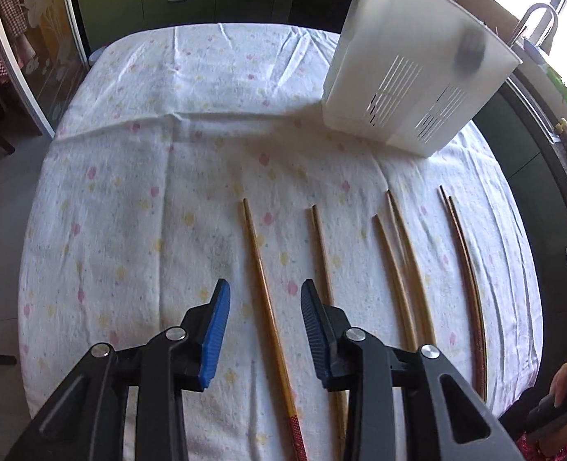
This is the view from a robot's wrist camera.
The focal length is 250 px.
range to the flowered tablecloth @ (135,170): 16.6 cm.
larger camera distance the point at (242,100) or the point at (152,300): The point at (242,100).
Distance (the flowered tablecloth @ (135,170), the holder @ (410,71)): 22.4 cm.
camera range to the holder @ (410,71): 14.5 cm.
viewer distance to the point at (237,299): 14.9 cm.
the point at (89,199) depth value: 14.9 cm.
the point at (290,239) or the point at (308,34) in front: The point at (290,239).
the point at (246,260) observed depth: 15.9 cm.
